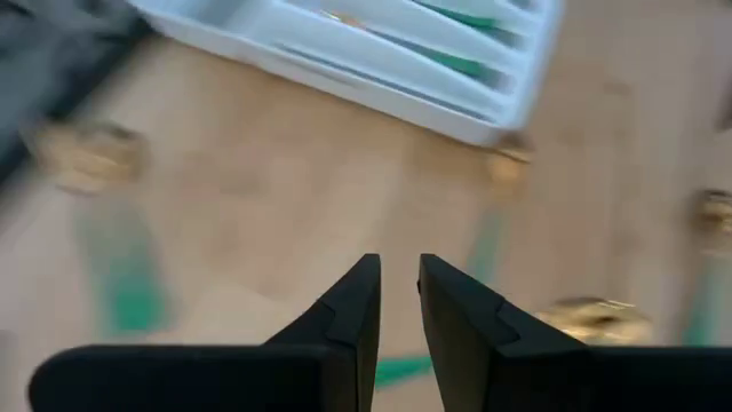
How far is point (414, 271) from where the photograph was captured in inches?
11.43

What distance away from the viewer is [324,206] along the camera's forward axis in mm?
313

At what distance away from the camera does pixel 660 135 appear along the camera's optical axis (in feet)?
1.12

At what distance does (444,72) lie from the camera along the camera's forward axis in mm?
321

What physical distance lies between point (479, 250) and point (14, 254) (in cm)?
37.6

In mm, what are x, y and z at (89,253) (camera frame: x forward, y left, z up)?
(297, 226, -35)

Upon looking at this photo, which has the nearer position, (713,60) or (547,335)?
(547,335)

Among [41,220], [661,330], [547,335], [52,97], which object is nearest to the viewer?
[547,335]

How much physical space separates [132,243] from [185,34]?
0.22 m

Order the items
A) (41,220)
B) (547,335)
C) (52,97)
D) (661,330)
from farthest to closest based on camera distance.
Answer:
(52,97)
(41,220)
(661,330)
(547,335)

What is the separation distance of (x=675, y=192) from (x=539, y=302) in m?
0.17

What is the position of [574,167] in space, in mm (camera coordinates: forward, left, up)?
(327, -183, 37)

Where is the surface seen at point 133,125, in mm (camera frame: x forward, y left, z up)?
(349, 224, 80)

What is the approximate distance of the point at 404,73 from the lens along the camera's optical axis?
13.02 inches

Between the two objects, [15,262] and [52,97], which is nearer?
[15,262]

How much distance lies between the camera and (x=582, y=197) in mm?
316

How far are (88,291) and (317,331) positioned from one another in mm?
308

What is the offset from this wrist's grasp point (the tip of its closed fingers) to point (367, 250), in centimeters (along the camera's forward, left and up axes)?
(18.8, 1.1, -1.3)

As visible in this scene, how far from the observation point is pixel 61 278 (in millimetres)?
289

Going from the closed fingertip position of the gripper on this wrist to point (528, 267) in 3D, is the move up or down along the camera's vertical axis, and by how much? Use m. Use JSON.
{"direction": "down", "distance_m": 0.026}

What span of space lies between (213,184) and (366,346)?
0.29 meters

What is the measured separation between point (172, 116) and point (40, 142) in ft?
0.37

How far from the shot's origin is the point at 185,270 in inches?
11.48

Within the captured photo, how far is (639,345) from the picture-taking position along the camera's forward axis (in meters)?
0.27

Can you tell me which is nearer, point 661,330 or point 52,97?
point 661,330

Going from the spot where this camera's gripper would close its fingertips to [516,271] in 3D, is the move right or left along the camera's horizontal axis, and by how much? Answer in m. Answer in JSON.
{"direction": "right", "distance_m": 0.105}

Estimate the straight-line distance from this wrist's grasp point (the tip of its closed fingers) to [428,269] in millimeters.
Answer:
14
